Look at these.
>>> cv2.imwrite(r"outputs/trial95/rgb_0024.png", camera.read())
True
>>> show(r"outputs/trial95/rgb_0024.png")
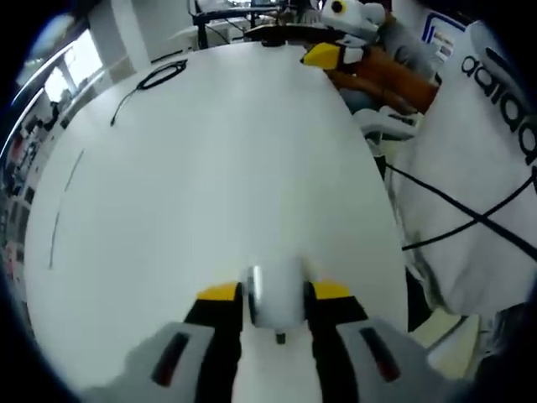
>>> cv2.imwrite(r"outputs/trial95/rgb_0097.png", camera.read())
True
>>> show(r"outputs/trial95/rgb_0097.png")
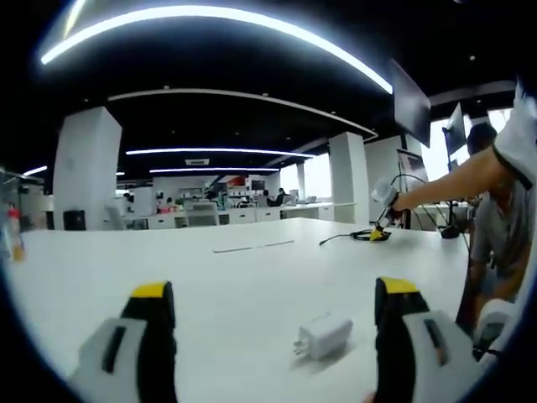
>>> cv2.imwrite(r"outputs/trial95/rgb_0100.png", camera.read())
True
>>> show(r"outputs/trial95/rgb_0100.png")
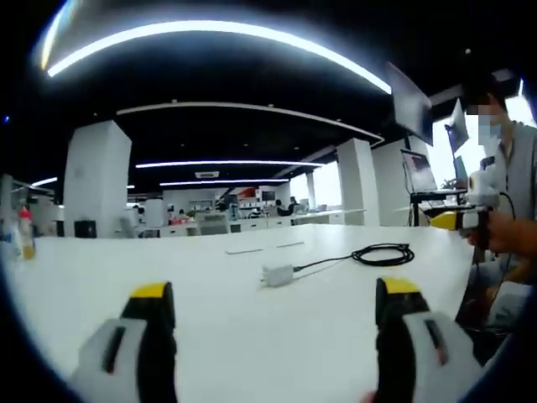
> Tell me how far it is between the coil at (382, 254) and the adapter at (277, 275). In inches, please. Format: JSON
{"result_in": 10.9}
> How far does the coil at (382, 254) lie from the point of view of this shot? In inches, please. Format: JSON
{"result_in": 14.1}
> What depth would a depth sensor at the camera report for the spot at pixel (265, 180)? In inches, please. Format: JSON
{"result_in": 239.0}
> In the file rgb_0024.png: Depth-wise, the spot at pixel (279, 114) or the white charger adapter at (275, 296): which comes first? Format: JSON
{"result": "white charger adapter at (275, 296)"}
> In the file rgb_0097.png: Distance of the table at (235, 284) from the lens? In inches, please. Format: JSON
{"result_in": 12.0}
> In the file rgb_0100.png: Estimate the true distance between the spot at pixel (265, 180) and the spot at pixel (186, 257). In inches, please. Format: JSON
{"result_in": 221.8}
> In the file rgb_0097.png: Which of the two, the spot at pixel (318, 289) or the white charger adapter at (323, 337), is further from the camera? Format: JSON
{"result": "spot at pixel (318, 289)"}
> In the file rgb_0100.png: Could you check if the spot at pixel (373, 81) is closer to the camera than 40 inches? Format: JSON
{"result": false}
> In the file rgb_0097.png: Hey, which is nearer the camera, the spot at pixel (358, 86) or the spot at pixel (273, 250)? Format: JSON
{"result": "spot at pixel (273, 250)"}
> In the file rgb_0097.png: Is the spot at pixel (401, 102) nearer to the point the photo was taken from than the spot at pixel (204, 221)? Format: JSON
{"result": true}
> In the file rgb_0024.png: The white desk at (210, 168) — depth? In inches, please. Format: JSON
{"result_in": 6.9}
